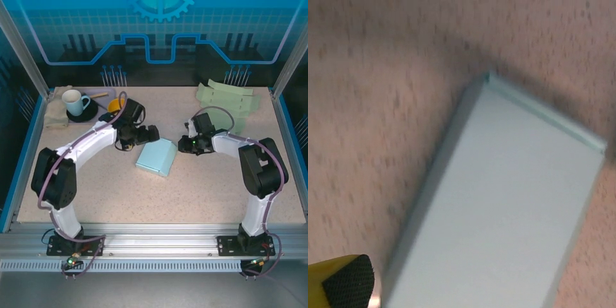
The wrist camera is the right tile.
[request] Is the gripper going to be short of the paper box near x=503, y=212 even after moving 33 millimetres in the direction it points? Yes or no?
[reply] yes
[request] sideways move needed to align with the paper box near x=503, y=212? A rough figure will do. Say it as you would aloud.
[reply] right: two millimetres
